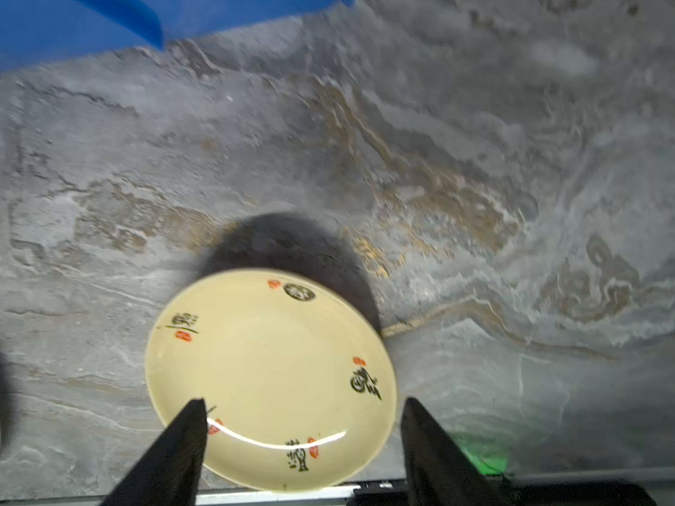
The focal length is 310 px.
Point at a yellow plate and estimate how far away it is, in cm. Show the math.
Pixel: (261, 344)
Edges: (185, 289), (360, 469)
Apparent span = √((360 − 185)² + (469 − 289)²) = 251 px
Real span ≈ 15.3 cm
Distance = focal length × real span / apparent span = 310 × 15.3 / 251 = 18.9 cm
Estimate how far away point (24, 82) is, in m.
0.189
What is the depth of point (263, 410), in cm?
21.4
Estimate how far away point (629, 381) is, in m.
0.191
